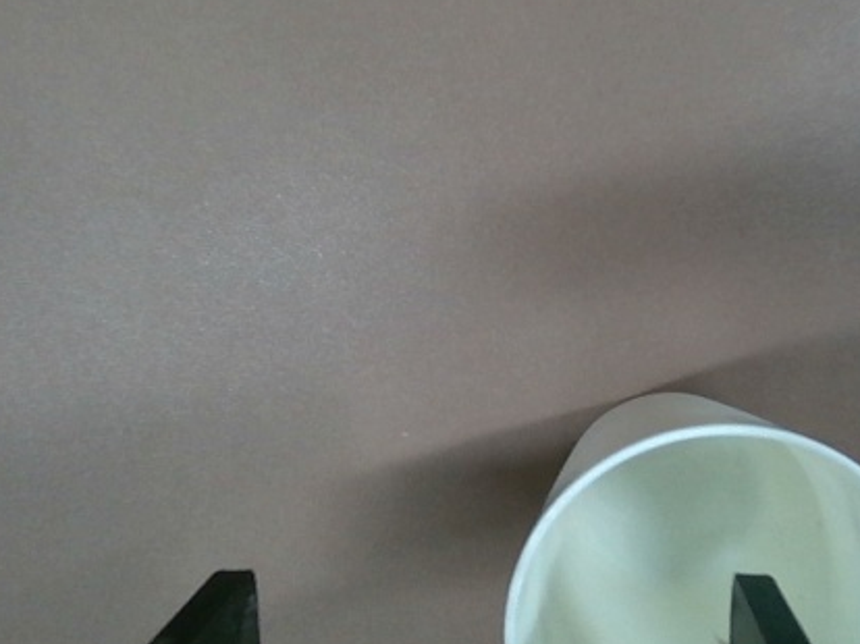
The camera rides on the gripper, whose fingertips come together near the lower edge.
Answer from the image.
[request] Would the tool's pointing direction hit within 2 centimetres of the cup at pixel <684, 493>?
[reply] No
